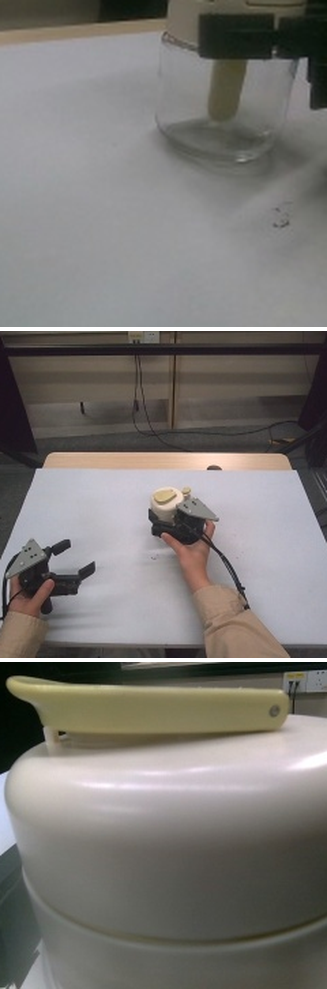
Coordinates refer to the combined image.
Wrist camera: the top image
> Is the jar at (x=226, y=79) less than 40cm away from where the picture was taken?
yes
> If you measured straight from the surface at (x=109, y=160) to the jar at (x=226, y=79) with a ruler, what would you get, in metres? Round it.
approx 0.09m
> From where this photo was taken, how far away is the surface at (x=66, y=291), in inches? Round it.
It's roughly 8in from the lens.
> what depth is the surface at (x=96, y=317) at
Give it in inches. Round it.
Maybe 7in.
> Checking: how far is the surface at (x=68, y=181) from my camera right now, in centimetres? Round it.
Roughly 26cm from the viewpoint.
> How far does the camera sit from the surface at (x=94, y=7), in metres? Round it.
1.86m from the camera.
